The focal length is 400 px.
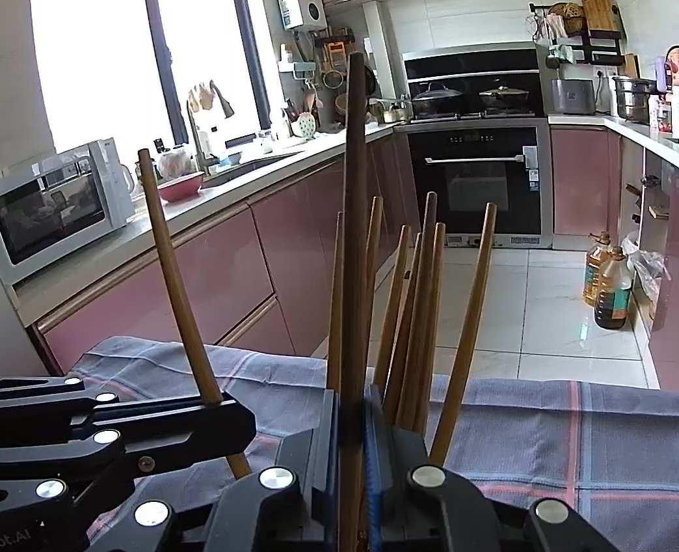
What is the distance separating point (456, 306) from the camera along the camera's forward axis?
6.002 feet

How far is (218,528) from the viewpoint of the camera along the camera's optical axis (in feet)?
0.20

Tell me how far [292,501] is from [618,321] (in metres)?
1.77

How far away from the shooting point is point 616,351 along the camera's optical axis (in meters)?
1.28

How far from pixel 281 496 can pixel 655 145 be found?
1414 mm

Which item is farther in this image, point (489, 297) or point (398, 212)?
point (398, 212)

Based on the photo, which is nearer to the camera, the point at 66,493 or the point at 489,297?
the point at 66,493

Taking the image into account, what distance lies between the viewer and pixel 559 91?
6.078 ft

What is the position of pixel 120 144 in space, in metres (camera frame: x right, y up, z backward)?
(-0.914, 0.563, -1.434)

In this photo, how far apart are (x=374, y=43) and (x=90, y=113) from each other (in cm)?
199.5

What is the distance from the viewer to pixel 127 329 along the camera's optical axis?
0.80 m

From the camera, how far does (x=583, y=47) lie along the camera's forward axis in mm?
1899

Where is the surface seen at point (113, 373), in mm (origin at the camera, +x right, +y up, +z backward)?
(-292, -121, -445)

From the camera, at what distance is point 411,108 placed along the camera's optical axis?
2507mm

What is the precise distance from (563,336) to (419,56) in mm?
1997

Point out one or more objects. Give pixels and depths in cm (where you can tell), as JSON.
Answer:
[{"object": "dark chopstick", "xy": [354, 257]}, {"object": "tabletop", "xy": [637, 504], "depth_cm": 17.3}]

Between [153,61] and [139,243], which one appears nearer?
[139,243]

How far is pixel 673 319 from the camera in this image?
892 millimetres
